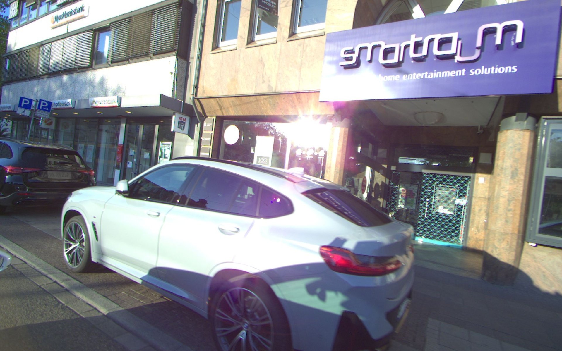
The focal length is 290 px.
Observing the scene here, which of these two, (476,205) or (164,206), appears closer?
(164,206)

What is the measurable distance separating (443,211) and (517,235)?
4.43 metres

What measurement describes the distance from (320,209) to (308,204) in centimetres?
11

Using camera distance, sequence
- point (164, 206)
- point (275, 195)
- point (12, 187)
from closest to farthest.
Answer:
point (275, 195), point (164, 206), point (12, 187)

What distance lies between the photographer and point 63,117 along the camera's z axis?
1433cm

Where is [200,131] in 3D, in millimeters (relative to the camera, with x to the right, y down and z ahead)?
(-2680, -1648, 9520)

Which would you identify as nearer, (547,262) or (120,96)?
(547,262)

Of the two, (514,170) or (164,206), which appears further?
(514,170)

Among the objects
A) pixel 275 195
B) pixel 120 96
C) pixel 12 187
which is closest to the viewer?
pixel 275 195

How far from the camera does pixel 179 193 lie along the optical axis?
12.0 feet

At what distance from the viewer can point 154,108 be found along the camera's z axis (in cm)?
919

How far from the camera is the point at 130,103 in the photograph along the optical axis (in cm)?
944

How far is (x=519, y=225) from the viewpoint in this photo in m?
5.29

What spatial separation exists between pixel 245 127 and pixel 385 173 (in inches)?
218

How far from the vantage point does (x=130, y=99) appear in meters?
9.36

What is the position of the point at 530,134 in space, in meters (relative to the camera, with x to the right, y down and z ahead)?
(4.54, -0.86, 5.27)

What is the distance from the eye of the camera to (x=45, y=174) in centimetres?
621

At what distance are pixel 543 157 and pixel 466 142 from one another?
4149 mm

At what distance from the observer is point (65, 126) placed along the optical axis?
609 inches

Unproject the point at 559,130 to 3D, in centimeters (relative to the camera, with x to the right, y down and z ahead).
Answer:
(486, -90, 506)

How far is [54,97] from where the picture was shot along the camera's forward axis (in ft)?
47.0

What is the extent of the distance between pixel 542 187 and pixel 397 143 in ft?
17.0

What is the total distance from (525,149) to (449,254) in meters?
3.68
